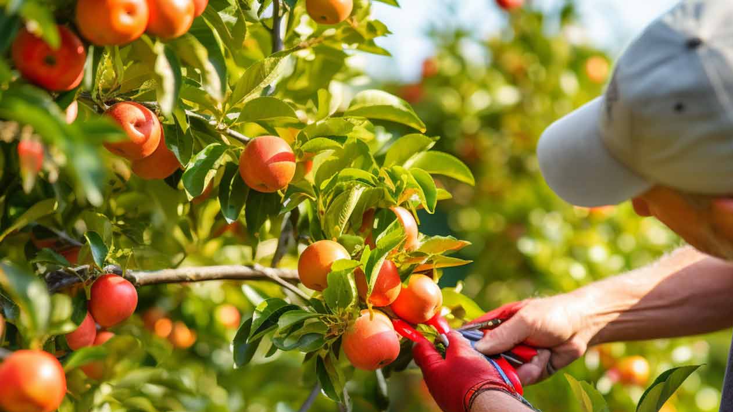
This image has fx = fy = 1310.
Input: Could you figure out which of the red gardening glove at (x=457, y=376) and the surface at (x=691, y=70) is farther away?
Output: the red gardening glove at (x=457, y=376)
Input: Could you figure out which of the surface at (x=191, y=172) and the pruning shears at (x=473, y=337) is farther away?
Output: the pruning shears at (x=473, y=337)
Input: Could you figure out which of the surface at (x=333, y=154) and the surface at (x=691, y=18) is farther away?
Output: the surface at (x=333, y=154)
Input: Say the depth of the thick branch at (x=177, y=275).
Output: about 5.4 ft
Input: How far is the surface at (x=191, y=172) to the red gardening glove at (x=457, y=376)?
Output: about 1.4 ft
